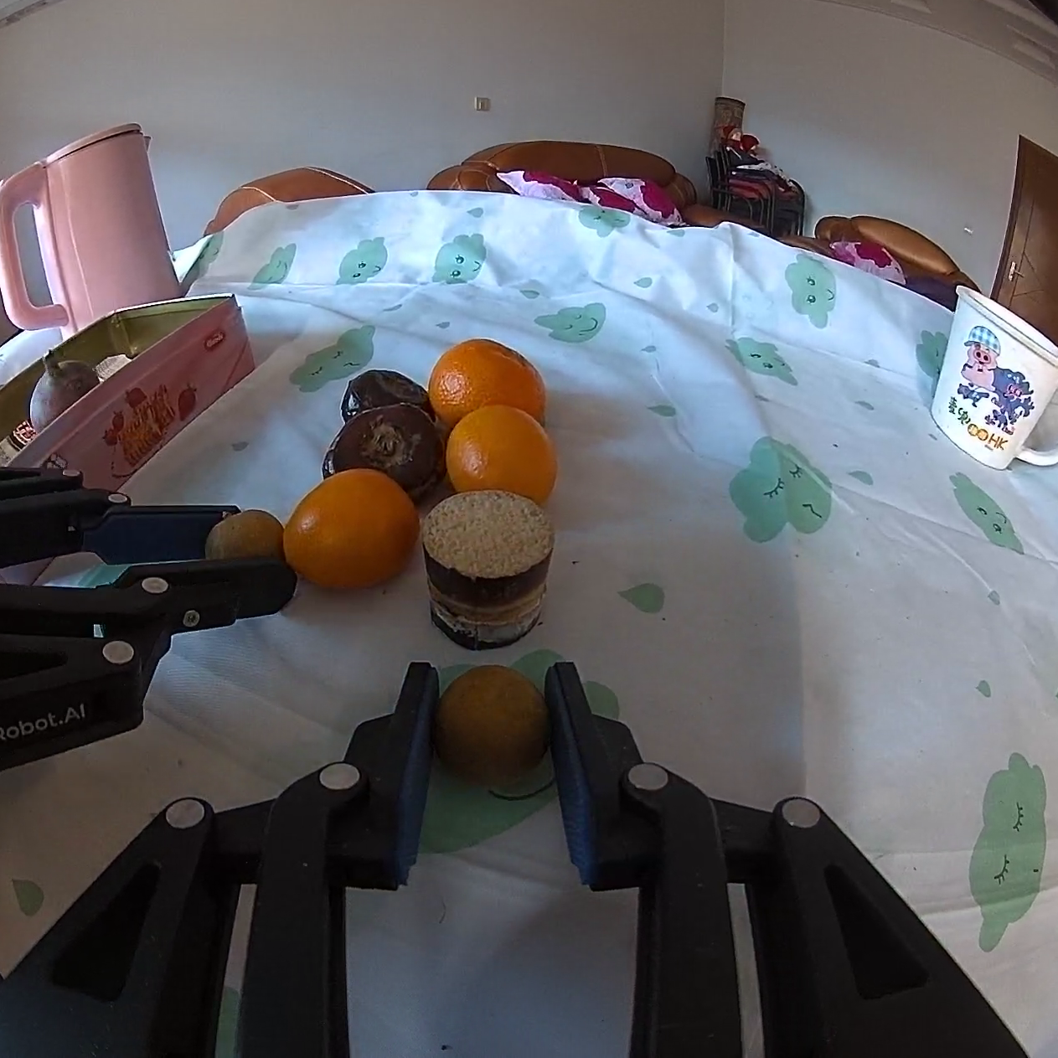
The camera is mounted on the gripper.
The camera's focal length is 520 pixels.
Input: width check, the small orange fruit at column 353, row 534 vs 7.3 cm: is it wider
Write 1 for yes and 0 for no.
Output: 0
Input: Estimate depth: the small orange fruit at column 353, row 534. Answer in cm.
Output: roughly 13.9 cm
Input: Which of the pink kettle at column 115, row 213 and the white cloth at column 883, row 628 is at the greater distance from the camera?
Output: the pink kettle
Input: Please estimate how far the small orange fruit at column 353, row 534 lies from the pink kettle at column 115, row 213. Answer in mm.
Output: roughly 456 mm
